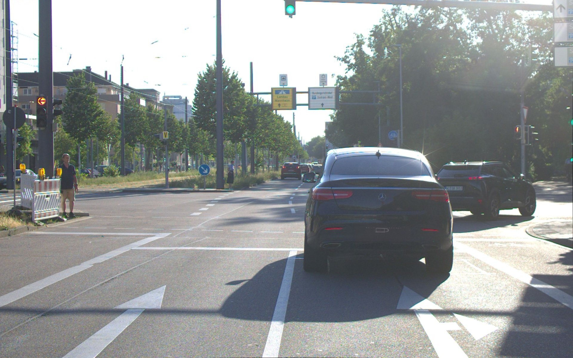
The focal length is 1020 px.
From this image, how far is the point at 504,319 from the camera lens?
32.9 feet

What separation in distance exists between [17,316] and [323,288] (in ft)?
12.6

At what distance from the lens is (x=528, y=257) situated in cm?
1677

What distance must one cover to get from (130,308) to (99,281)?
2444 mm

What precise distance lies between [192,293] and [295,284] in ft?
4.98

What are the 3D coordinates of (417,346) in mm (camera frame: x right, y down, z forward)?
(1128, 1436, 8650)

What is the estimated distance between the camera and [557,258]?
16660mm

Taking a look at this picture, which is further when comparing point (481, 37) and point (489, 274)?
point (481, 37)

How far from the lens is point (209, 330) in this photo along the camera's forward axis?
9367 mm

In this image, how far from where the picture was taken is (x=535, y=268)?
14999mm

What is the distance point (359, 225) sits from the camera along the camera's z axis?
12.8 meters

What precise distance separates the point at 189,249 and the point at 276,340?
9157 millimetres

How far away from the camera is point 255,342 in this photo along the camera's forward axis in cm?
871

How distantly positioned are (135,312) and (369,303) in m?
2.53

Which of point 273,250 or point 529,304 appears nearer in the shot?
point 529,304

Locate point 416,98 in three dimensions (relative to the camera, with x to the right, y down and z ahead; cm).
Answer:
(888, -511, 6879)

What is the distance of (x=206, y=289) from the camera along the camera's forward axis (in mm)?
12208

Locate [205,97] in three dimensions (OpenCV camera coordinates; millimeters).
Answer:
(-4788, -4711, 62146)

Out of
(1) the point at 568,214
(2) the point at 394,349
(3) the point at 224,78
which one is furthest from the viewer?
(3) the point at 224,78

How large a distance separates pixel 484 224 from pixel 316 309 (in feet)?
52.2

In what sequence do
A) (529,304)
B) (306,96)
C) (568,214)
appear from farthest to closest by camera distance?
(306,96) > (568,214) > (529,304)

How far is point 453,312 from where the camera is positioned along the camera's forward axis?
10573 millimetres

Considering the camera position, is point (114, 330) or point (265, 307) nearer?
point (114, 330)
